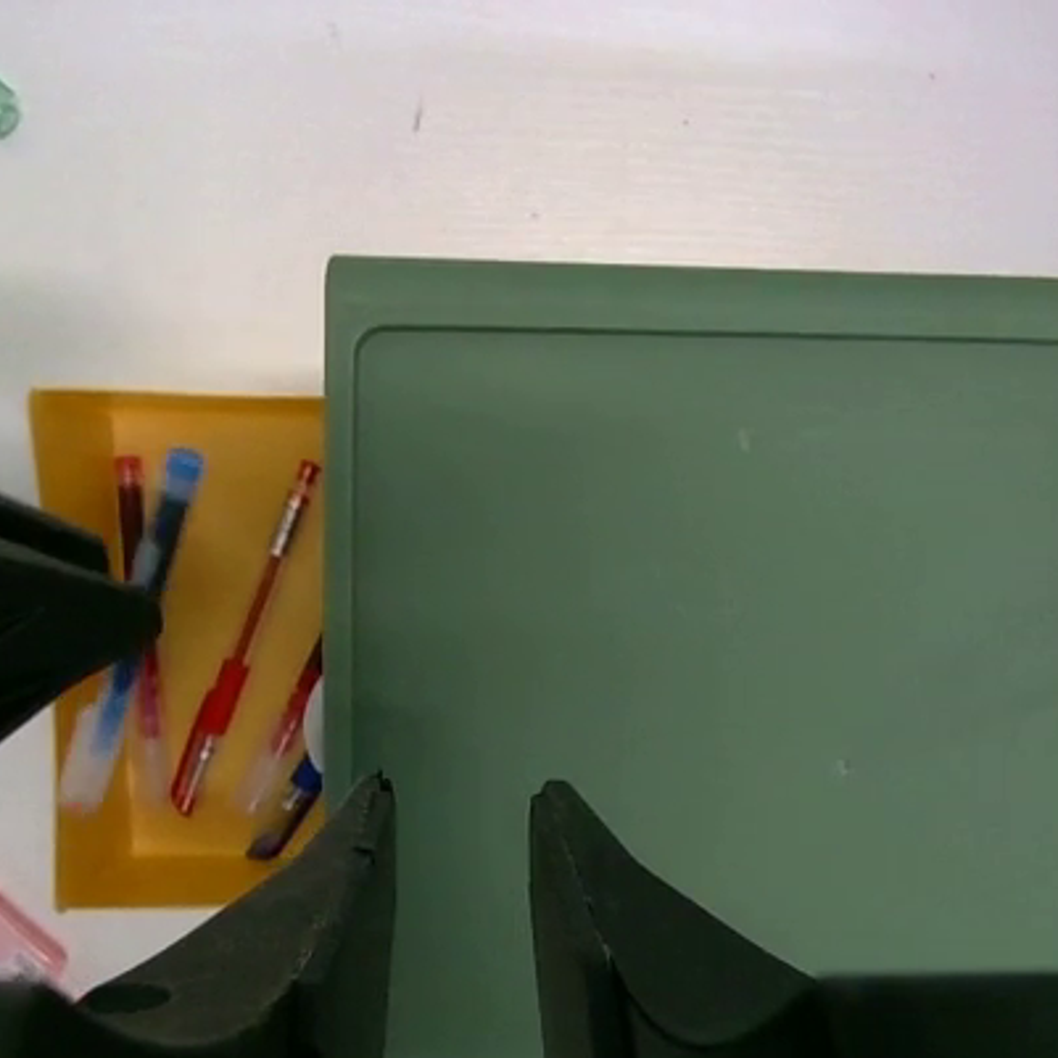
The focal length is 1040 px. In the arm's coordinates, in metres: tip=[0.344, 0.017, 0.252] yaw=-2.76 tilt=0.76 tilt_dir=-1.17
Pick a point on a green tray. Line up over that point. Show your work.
Green tray: pixel (887, 592)
Spot straight below the gripper: (469, 732)
Offset right in the picture: about 0.081 m
Offset up in the picture: about 0.027 m
Picture right, in the arm's axes = (cos(yaw), sin(yaw)) = (cos(-2.76), sin(-2.76)) = (-0.928, -0.372)
Picture up, in the arm's axes = (-sin(yaw), cos(yaw)) = (0.372, -0.928)
Move = offset right * picture right + offset up * picture up = 0.081 * (-0.928, -0.372) + 0.027 * (0.372, -0.928) = (-0.065, -0.055) m
Target = tip + move = (0.344, 0.017) + (-0.065, -0.055) = (0.279, -0.038) m
Distance to move = sqrt((-0.065)^2 + (-0.055)^2) = 0.085 m
Lined up before moving (within 0.02 m)? 0.085 >= 0.02, so no
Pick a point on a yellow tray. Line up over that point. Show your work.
Yellow tray: pixel (130, 856)
Spot straight below the gripper: (469, 732)
Offset right in the picture: about -0.141 m
Offset up in the picture: about -0.087 m
Picture right, in the arm's axes = (cos(yaw), sin(yaw)) = (cos(-2.76), sin(-2.76)) = (-0.928, -0.372)
Picture up, in the arm's axes = (-sin(yaw), cos(yaw)) = (0.372, -0.928)
Move = offset right * picture right + offset up * picture up = -0.141 * (-0.928, -0.372) + (-0.087) * (0.372, -0.928) = (0.098, 0.133) m
Target = tip + move = (0.344, 0.017) + (0.098, 0.133) = (0.442, 0.150) m
Distance to move = sqrt(0.098^2 + 0.133^2) = 0.165 m
Lined up before moving (within 0.02 m)? 0.165 >= 0.02, so no
